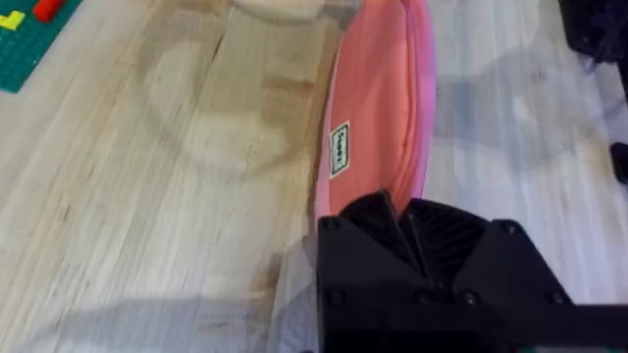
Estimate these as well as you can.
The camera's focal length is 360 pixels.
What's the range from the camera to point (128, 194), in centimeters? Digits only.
24.8

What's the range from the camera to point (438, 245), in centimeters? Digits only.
13.3

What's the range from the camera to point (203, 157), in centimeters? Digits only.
27.0

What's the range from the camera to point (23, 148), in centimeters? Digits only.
24.4

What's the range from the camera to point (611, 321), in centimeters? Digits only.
9.0

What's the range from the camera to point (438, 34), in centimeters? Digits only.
38.4

